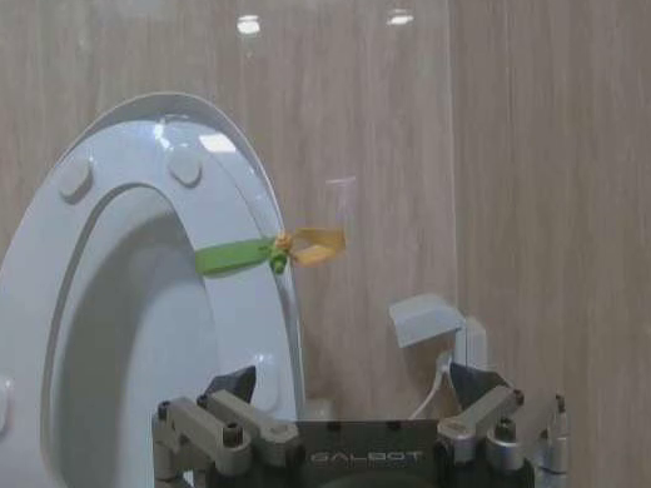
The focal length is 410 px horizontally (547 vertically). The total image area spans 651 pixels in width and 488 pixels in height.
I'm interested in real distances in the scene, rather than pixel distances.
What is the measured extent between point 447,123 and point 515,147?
17.6 centimetres

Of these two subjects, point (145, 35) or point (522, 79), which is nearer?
point (522, 79)

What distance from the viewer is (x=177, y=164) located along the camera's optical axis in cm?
45.2

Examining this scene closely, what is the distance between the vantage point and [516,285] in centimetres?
59.1

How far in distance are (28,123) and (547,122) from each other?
878mm

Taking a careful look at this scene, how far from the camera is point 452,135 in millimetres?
749

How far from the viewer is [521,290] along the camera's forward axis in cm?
57.9

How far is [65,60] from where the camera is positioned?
2.525 feet

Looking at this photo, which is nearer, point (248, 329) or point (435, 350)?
point (248, 329)

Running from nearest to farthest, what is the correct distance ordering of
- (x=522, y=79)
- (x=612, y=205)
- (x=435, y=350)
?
1. (x=612, y=205)
2. (x=522, y=79)
3. (x=435, y=350)

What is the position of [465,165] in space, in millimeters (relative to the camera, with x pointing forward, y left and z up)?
(730, -255, 107)

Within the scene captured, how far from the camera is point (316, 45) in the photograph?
0.758 meters

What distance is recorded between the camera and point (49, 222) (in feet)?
1.534

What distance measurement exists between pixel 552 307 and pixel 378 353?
31.4 centimetres

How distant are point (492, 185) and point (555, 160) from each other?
17.2 cm

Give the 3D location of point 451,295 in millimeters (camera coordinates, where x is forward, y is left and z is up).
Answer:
(734, -231, -71)

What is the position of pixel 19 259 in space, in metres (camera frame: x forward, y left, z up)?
(0.464, 0.345, -0.013)

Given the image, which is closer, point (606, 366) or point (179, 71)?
point (606, 366)

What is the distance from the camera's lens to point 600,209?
0.410m

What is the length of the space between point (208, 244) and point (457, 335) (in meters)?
0.433

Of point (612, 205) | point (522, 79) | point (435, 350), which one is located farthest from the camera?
point (435, 350)

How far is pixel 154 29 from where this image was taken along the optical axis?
0.766m

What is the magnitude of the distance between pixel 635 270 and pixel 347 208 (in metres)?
0.461
